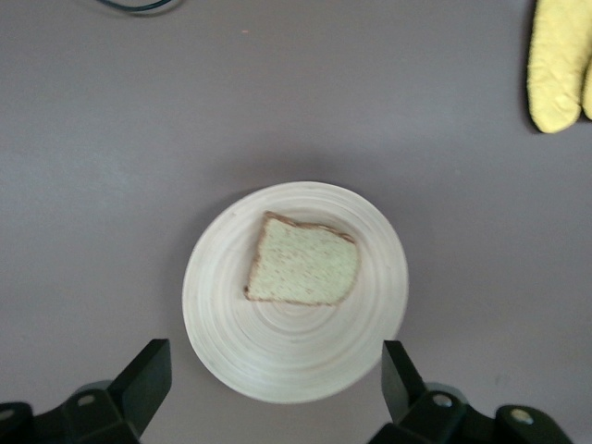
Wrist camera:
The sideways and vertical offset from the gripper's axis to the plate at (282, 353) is 1.3 cm to the left and 14.5 cm down.
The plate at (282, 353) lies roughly 35.5 cm from the fingertips.
